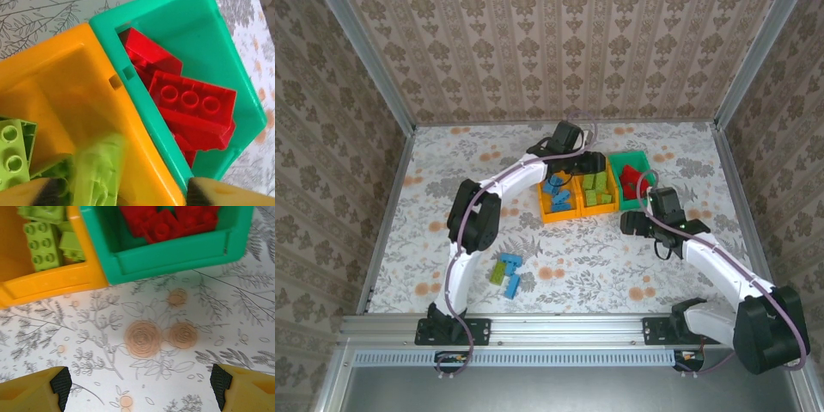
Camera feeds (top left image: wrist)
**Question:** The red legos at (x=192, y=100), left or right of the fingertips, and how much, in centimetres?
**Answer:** right 5.6 centimetres

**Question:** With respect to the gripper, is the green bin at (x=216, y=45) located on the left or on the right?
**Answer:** right

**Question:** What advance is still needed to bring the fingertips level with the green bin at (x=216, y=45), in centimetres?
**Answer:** approximately 14.3 centimetres

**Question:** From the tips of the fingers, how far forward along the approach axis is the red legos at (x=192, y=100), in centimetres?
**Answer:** approximately 11.0 centimetres

